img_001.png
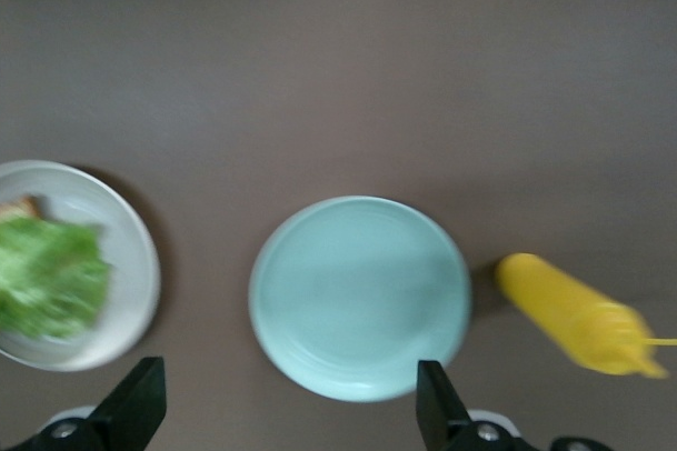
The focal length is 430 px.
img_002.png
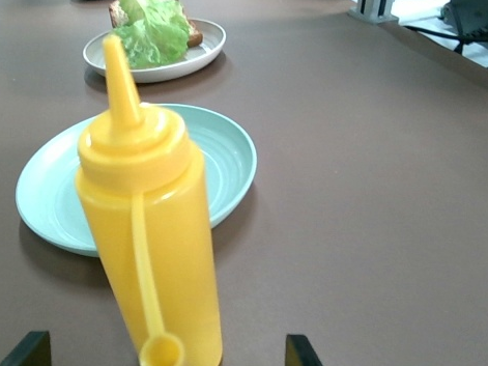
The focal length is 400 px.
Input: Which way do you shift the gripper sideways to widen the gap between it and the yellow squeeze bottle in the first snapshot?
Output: Left.
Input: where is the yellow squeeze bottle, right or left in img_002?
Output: Left.
